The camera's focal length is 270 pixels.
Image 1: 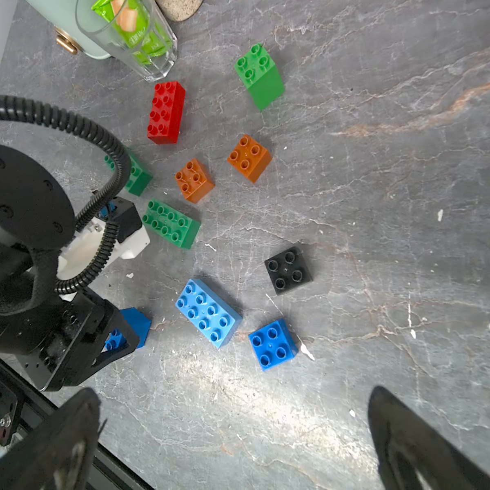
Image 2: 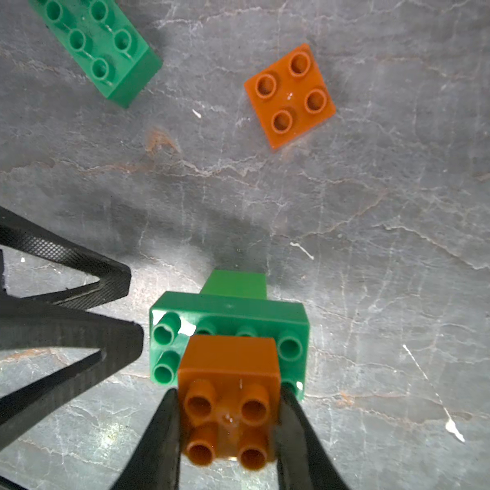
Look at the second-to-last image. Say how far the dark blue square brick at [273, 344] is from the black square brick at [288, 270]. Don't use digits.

Six centimetres.

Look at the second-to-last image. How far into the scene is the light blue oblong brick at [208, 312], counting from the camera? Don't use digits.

Twenty-seven centimetres.

